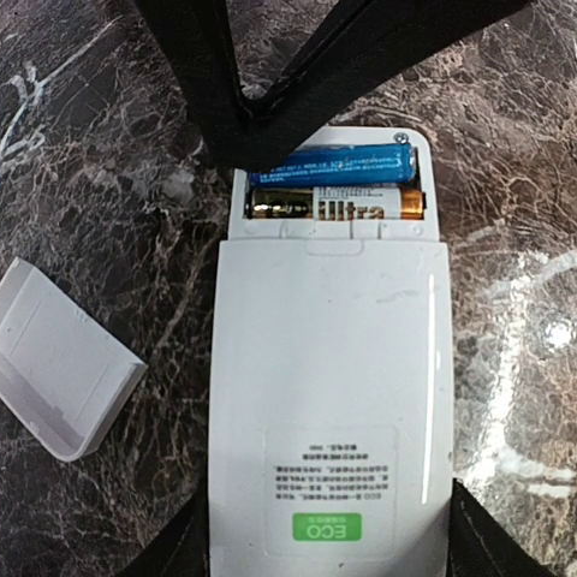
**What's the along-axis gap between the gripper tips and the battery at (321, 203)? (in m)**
Around 0.036 m forward.

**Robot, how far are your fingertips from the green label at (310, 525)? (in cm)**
Approximately 1.6 cm.

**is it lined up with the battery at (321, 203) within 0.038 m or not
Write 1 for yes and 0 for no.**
0

